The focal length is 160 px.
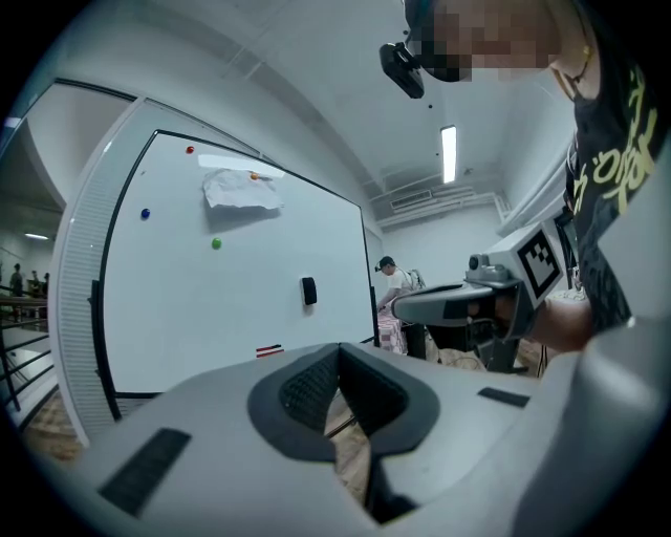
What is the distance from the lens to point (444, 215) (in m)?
3.283

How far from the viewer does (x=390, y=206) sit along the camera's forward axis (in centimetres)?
384.3

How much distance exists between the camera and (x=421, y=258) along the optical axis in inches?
135.85

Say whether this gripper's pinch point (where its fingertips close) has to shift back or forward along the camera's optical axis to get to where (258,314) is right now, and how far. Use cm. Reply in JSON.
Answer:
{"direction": "forward", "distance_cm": 35.0}

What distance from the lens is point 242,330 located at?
0.411 meters

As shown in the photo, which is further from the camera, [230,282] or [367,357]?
[230,282]

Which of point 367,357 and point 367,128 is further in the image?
point 367,128

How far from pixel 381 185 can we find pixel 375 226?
0.992 m

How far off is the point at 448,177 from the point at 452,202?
0.903 meters

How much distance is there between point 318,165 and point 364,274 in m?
2.068

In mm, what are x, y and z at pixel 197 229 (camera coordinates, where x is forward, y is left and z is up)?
(380, 419, 108)

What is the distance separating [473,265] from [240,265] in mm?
559

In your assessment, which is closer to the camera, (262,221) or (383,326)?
(262,221)

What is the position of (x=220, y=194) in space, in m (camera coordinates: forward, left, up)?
(0.426, 0.381, 0.231)

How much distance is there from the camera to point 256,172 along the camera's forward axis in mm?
564

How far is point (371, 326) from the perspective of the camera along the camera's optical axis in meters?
0.835

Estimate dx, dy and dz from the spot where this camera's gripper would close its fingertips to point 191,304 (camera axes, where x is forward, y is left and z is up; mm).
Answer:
(221, 399, -54)

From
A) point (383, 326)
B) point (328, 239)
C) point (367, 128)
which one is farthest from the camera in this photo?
point (367, 128)

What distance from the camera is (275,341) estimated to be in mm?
472

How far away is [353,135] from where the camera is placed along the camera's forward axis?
2179 mm

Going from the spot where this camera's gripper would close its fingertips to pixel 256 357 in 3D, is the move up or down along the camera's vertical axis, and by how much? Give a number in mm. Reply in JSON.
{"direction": "down", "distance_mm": 230}

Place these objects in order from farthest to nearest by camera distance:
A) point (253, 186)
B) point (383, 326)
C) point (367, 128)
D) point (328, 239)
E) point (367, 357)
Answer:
point (367, 128) > point (383, 326) > point (328, 239) > point (253, 186) > point (367, 357)

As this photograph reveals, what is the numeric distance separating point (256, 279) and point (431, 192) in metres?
4.217

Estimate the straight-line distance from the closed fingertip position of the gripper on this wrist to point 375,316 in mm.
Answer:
829

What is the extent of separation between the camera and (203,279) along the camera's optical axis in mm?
370

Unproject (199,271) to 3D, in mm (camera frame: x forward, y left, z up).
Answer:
(366, 388, -17)

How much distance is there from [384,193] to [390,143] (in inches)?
54.66
